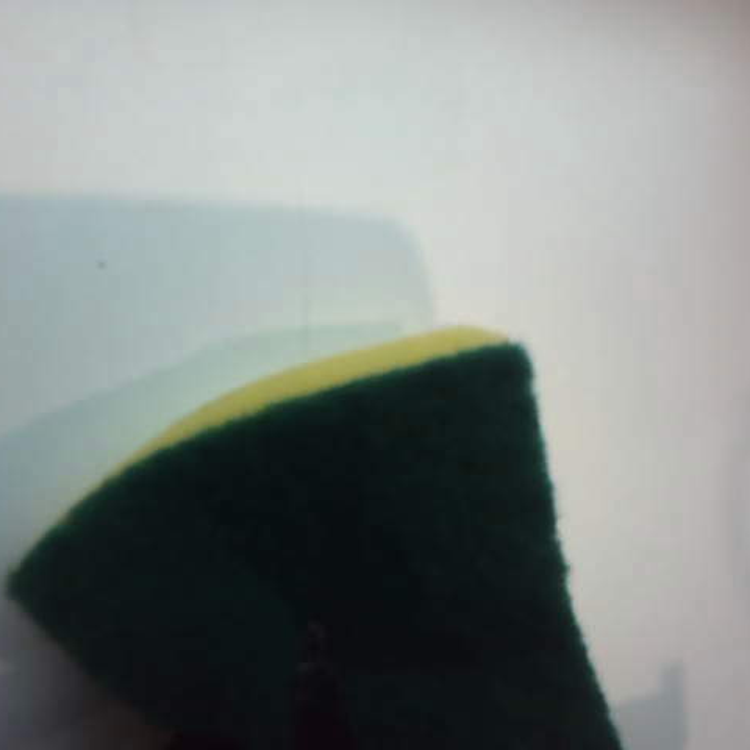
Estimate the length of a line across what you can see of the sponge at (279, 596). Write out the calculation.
Actual size ≈ 6.8 cm
Endpoints: (64, 647), (556, 532)
Apparent size = √((556 − 64)² + (647 − 532)²) = 505 px
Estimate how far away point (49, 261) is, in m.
0.096
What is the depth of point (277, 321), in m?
0.109
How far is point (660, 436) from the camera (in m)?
0.141
